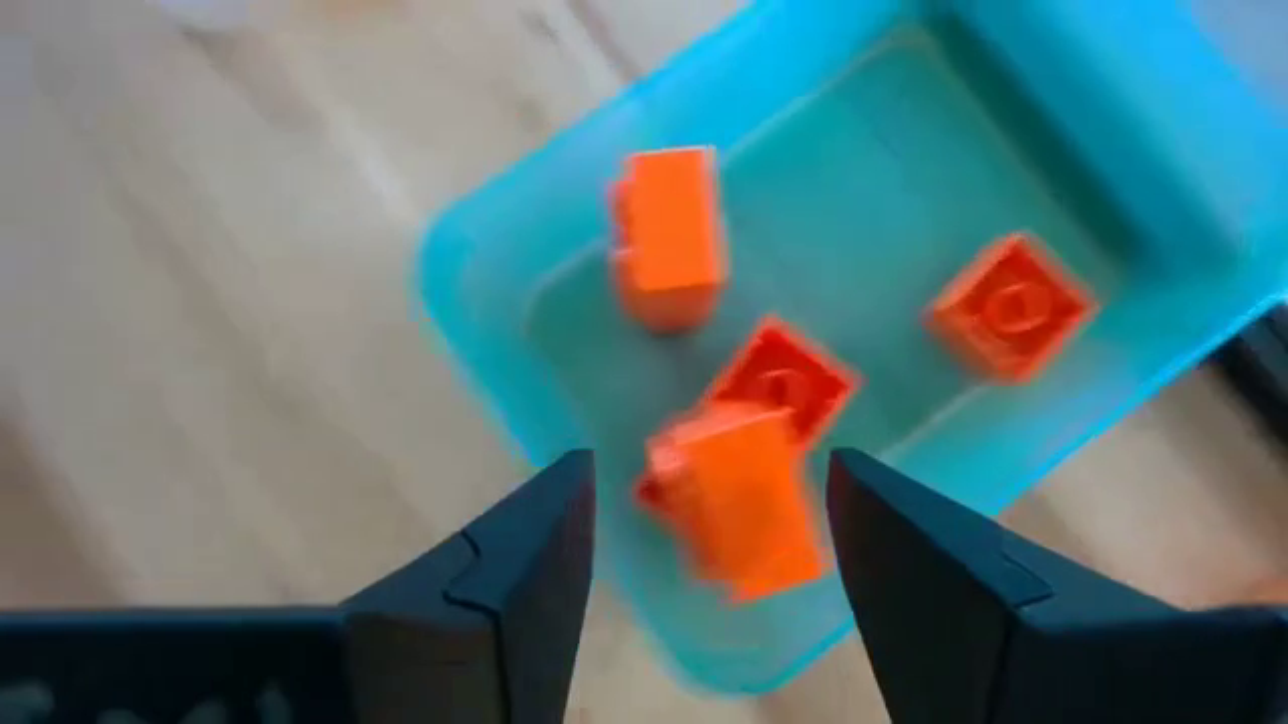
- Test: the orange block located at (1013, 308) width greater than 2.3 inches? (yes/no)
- no
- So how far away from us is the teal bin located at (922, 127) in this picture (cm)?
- 21.6 centimetres
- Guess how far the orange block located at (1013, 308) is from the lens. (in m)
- 0.190 metres
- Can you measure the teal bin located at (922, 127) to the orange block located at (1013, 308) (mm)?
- 69 millimetres
